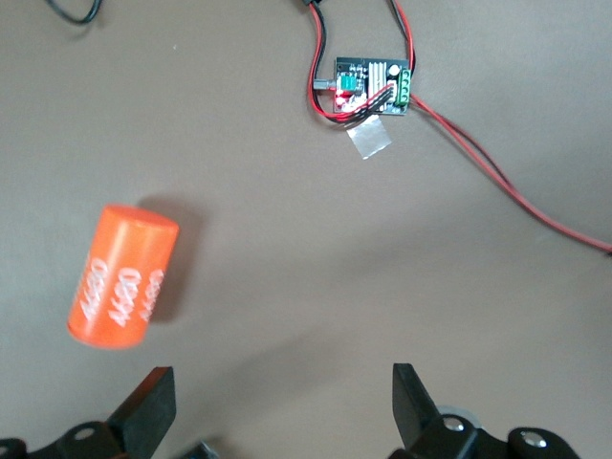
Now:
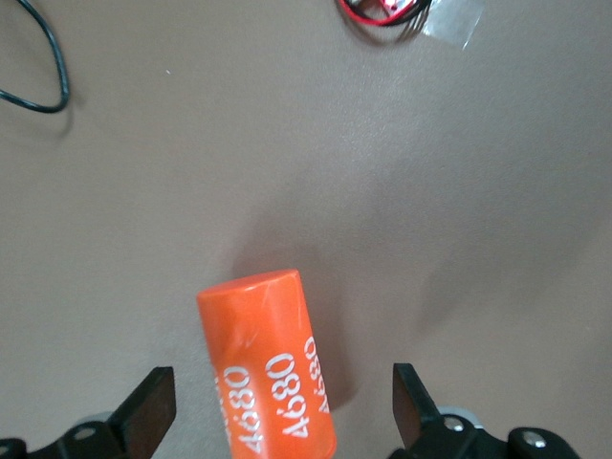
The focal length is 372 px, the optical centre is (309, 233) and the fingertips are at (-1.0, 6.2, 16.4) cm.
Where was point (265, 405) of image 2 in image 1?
[106, 295]
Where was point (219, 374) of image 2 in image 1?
[90, 260]
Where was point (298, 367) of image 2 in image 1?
[141, 285]
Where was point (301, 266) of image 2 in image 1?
[187, 225]
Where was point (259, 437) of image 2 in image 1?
[92, 310]
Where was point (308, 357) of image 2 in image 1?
[152, 283]
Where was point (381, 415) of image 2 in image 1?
[187, 347]
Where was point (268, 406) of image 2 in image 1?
[108, 296]
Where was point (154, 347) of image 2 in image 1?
[58, 218]
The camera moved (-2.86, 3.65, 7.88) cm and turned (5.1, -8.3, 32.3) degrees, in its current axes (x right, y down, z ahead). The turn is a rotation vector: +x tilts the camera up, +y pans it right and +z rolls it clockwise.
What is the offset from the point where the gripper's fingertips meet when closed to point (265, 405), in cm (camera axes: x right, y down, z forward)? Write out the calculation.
Match in image 1: (106, 295)
Lens distortion: small
With the camera's turn undone = (106, 295) rotated by (-5.1, 8.3, -32.3) degrees = (234, 406)
Parallax in x = 234 − 265 = -31 px
Pixels from centre = 234 − 309 = -75 px
Depth = (focal length × move right − pixels from centre × move ahead) ÷ parallax = (372 × (-2.86) − (-75) × 7.88) ÷ (-31) = (-1063.92 − (-591)) ÷ (-31) = -472.92 ÷ (-31) = 15.3 cm
Right of the camera = (x − centre x) × depth ÷ focal length = (265 − 309) × 15.3 ÷ 372 = -1.8 cm
Down from the camera = (y − centre y) × depth ÷ focal length = (405 − 233) × 15.3 ÷ 372 = 7.1 cm
From the fingertips = (right, down, depth) − fingertips = (-1.8, 7.1, 15.3) − (-1.0, 6.2, 16.4) = (-0.8, 0.9, -1.1) cm
Between the fingers? yes
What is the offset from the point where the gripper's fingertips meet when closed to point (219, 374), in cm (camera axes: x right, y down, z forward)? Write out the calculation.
Match in image 1: (90, 260)
Lens distortion: small, but the point shifts too little to triangulate reliably
Estimated depth ≈ 15.0 cm
Right of the camera = (x − centre x) × depth ÷ focal length = (219 − 309) × 15.0 ÷ 372 = -3.6 cm
Down from the camera = (y − centre y) × depth ÷ focal length = (374 − 233) × 15.0 ÷ 372 = 5.7 cm
From the fingertips = (right, down, depth) − fingertips = (-3.6, 5.7, 15.0) − (-1.0, 6.2, 16.4) = (-2.6, -0.5, -1.4) cm
Between the fingers? maybe
